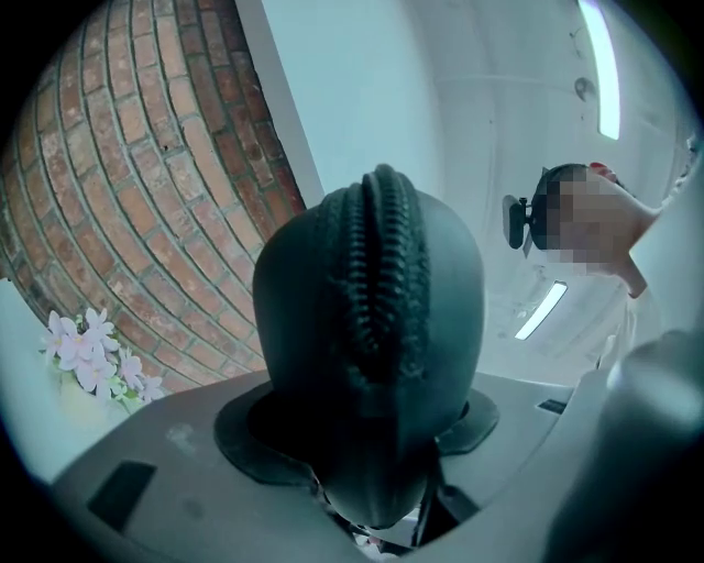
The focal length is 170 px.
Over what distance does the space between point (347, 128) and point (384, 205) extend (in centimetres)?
46.7

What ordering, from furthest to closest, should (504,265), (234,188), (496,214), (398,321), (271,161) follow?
(504,265) > (496,214) > (271,161) > (234,188) > (398,321)

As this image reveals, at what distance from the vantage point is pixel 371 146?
17.60 inches

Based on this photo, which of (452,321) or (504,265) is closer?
(452,321)

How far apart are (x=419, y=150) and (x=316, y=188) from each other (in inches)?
32.20

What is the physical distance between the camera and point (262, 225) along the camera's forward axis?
1.303 feet

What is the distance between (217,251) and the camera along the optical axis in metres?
0.321

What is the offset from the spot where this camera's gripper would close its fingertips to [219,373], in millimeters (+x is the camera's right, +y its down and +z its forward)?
(-393, 209, 253)

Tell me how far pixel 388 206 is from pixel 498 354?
143.32 inches

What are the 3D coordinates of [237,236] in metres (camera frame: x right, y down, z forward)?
(-0.287, -0.109, 0.352)

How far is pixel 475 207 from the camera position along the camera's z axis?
1532 millimetres

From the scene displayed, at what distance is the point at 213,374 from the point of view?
34.9 centimetres

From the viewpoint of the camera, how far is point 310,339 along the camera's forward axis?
0.068 metres

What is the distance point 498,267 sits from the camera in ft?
5.856

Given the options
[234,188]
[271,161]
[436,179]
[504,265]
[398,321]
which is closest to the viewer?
[398,321]

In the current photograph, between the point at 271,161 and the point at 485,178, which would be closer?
the point at 271,161

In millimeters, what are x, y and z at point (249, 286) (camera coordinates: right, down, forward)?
(-284, 13, 407)

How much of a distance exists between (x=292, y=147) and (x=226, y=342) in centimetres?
52.8

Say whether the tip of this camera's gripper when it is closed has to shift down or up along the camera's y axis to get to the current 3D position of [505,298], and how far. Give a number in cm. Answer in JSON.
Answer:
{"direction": "down", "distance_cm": 15.1}

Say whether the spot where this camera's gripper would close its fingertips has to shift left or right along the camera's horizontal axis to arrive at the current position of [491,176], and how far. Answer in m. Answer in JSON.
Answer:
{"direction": "right", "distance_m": 1.379}

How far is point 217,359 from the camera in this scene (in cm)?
35.7

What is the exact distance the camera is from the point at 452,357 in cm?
6.5

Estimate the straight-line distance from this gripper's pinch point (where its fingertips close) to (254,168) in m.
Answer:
0.477

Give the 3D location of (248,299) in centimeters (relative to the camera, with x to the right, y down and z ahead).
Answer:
(-29.2, 5.0, 41.2)

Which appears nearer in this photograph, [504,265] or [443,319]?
[443,319]

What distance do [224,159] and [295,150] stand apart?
16.6 centimetres

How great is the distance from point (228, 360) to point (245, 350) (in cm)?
6.0
